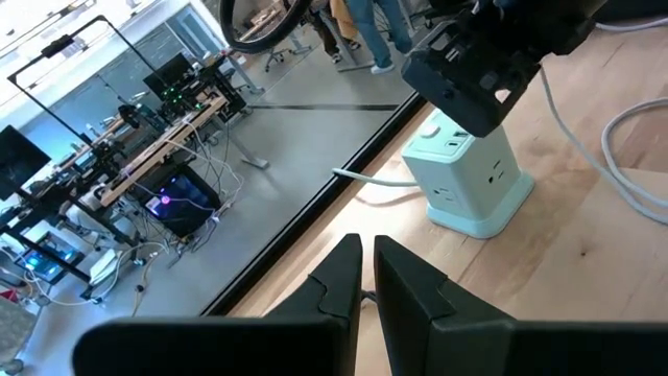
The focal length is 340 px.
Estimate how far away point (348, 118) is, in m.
2.987
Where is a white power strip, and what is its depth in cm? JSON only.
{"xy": [474, 183], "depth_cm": 27.0}
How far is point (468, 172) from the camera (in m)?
0.263
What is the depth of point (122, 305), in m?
2.822
